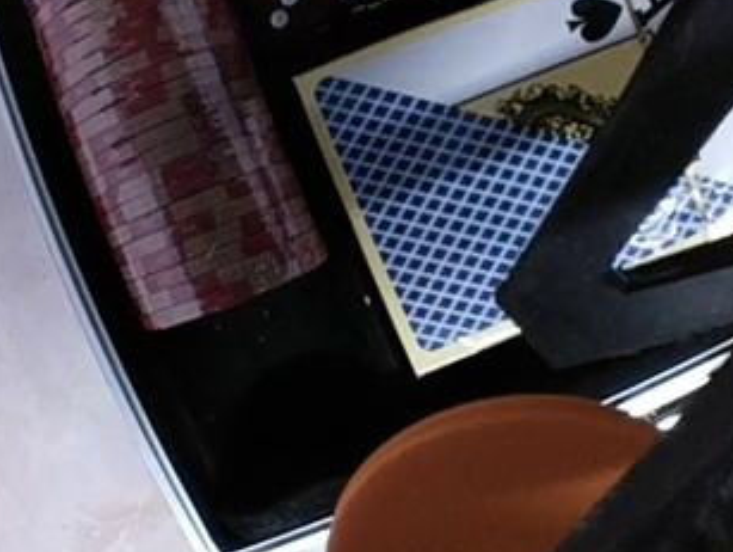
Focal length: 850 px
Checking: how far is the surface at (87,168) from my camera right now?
0.152 m.
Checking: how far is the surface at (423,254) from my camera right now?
0.166 m.
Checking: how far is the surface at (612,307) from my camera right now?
0.116 m.
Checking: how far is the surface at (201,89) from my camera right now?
0.147 m.
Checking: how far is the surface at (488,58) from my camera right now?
0.160 m.
